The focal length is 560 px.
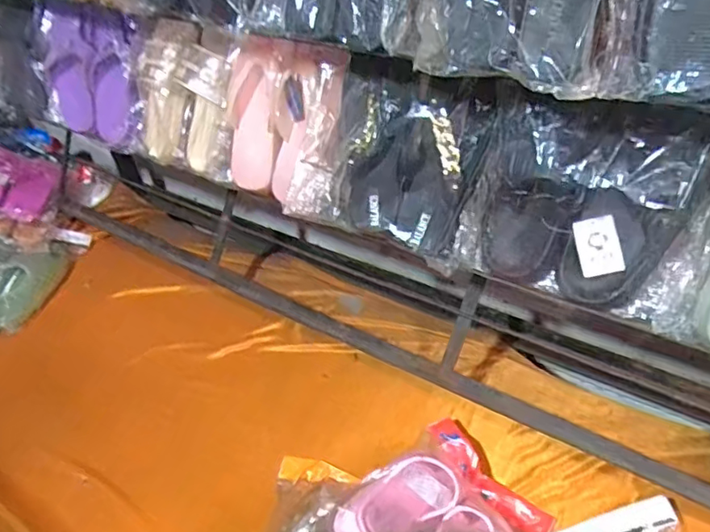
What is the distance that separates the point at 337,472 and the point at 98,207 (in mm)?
953

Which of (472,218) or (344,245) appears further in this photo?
(344,245)

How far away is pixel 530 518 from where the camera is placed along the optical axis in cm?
78.2

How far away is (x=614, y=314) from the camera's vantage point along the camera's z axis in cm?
61.5

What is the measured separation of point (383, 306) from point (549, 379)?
35.9 centimetres

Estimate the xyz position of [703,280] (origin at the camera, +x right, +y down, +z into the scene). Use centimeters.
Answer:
(34.2, 1.5, 55.3)

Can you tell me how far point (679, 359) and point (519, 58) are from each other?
0.72 meters

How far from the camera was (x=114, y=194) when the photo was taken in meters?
1.45

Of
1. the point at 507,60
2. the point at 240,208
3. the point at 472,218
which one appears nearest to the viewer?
the point at 507,60

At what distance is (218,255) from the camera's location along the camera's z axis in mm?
1108

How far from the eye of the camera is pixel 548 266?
62.3 centimetres

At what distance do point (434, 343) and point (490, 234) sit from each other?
0.43 metres

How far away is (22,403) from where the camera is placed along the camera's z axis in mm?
1173

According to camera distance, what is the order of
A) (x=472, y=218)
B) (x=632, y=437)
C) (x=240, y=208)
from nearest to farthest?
(x=472, y=218), (x=632, y=437), (x=240, y=208)

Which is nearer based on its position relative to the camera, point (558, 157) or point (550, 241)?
point (558, 157)

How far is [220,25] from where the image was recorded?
669mm

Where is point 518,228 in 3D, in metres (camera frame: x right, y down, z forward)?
(0.176, -0.040, 0.606)

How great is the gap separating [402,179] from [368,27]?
0.604 ft

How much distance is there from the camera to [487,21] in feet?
1.66

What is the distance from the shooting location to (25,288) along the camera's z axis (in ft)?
3.97

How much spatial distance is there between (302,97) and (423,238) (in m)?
0.24

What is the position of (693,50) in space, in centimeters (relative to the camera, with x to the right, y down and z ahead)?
(25.3, -16.1, 42.1)

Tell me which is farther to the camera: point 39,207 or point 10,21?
point 39,207
